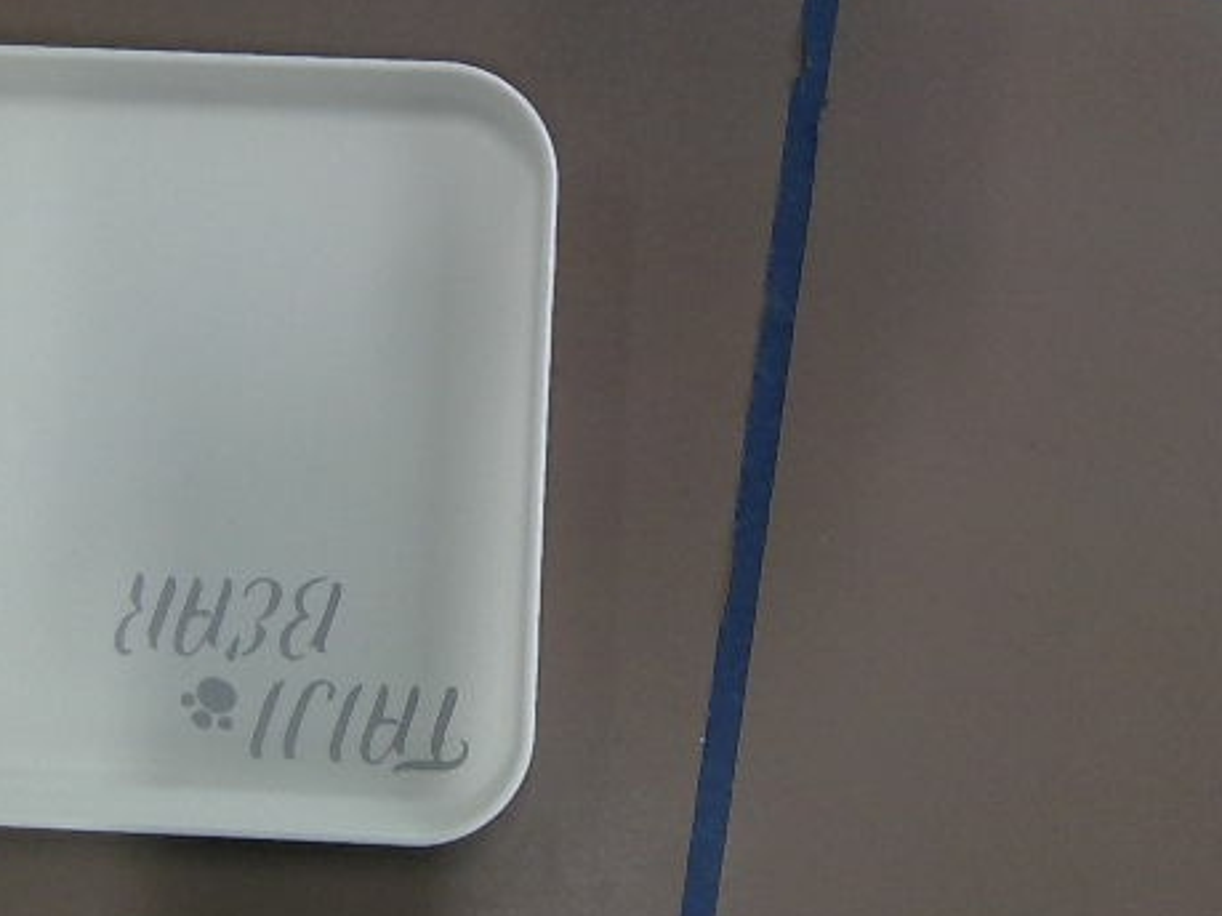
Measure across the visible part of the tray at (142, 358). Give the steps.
True span ≈ 22.5 cm
Opposite edges: (116, 830), (146, 55)
Span in the image = √((146 - 116)² + (830 - 55)²) = 776 px
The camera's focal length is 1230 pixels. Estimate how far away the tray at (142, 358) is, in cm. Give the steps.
Distance = focal length · true span / span in the image = 1230 · 22.5 / 776 = 35.7 cm
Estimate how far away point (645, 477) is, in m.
0.361
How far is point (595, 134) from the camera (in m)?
0.360
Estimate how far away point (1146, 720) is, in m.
0.362
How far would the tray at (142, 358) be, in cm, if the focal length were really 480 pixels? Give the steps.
Distance = focal length · true span / span in the image = 480 · 22.5 / 776 = 13.9 cm
